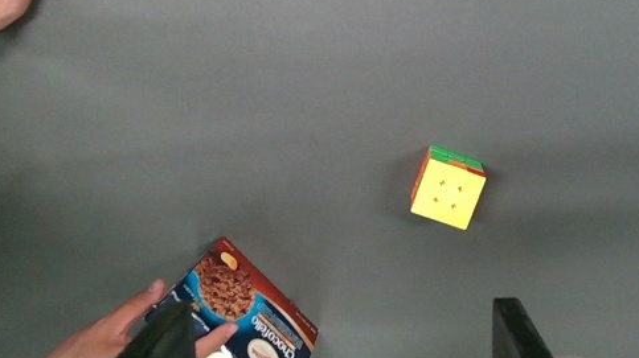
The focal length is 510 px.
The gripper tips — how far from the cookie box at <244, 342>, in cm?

~40 cm.

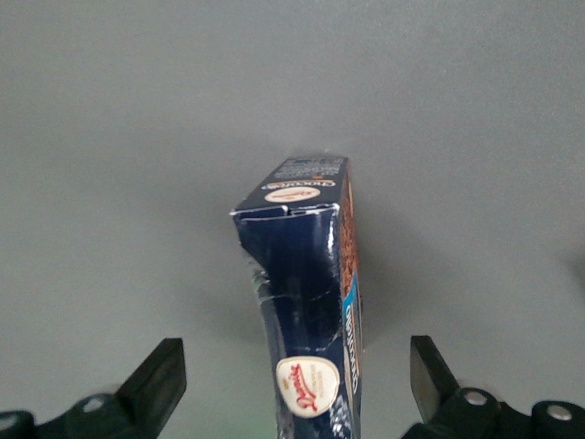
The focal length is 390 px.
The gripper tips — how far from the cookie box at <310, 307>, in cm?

~5 cm.

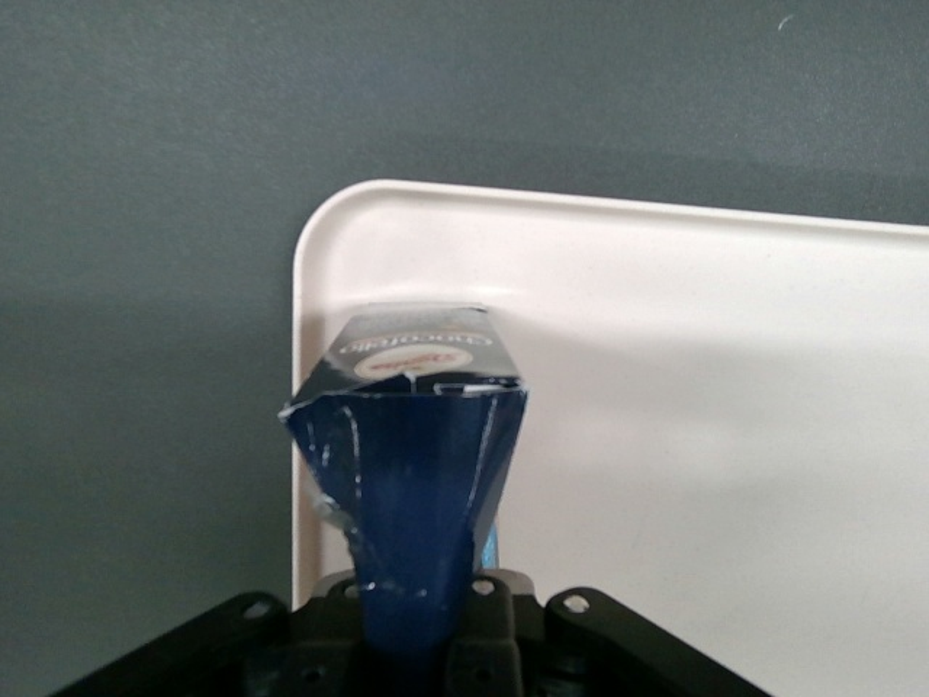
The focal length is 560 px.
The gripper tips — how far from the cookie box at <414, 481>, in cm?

~7 cm.

